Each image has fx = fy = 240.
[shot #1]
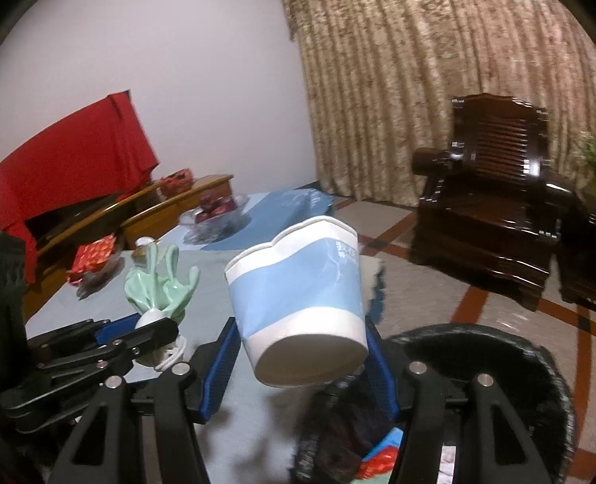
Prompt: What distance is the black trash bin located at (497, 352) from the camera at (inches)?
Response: 8.5

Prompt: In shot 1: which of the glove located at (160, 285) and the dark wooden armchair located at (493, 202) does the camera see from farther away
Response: dark wooden armchair

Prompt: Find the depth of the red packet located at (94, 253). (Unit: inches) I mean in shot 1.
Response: 25.9

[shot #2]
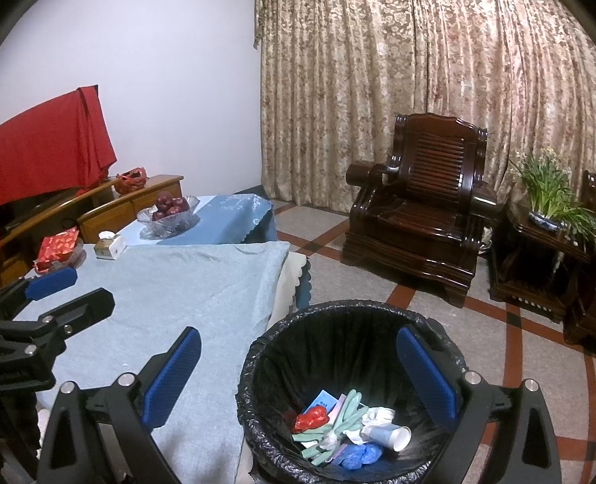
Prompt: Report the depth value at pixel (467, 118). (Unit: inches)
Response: 51.4

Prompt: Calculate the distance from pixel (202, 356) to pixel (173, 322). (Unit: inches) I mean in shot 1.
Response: 2.9

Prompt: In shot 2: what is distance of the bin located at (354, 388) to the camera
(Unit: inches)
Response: 18.0

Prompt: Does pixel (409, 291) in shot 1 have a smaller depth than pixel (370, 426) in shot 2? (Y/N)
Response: N

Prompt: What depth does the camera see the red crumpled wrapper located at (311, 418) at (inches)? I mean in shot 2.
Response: 16.0

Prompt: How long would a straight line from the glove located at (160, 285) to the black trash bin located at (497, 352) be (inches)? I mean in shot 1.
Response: 15.4

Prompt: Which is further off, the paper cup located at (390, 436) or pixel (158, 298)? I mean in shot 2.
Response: pixel (158, 298)

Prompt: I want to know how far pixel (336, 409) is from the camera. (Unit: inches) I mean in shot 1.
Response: 8.3

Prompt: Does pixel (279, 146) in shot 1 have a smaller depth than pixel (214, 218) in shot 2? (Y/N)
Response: N

